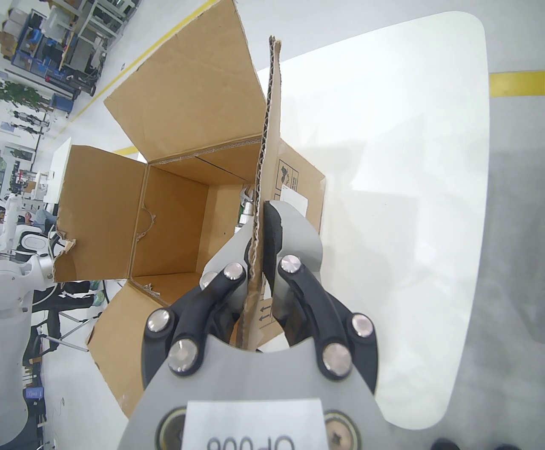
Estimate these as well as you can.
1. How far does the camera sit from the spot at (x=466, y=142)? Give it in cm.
26.0
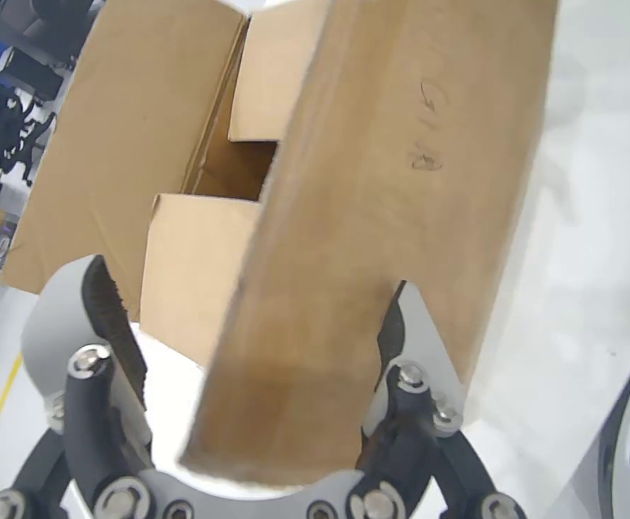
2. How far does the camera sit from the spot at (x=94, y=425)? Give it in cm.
6.2
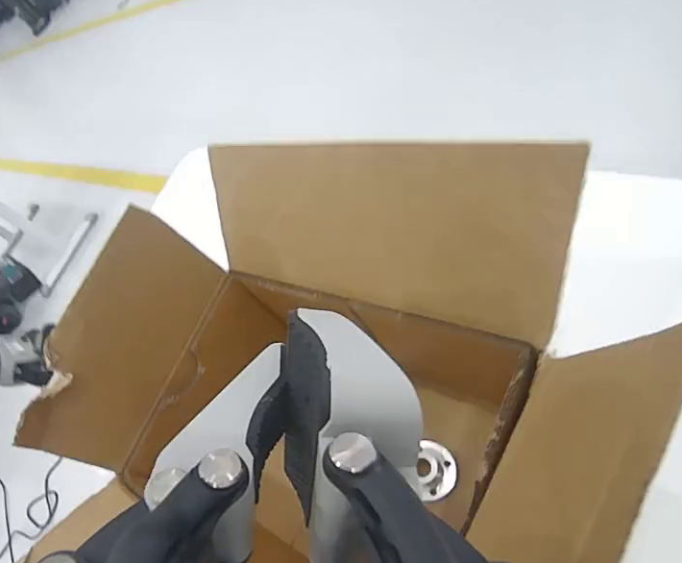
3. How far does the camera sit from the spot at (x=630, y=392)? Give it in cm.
21.5
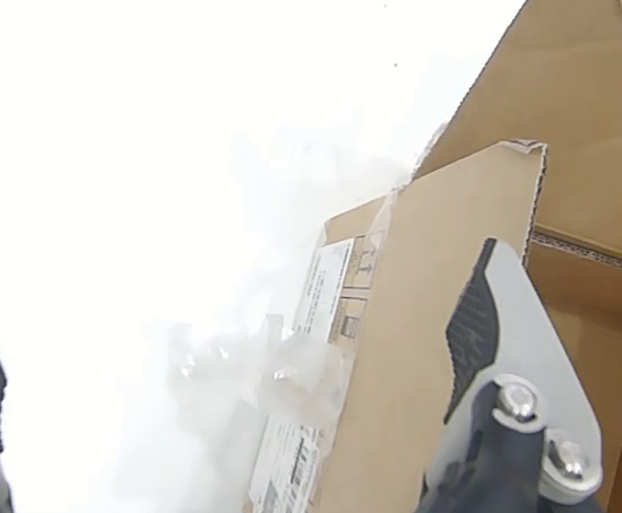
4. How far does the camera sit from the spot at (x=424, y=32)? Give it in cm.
49.8
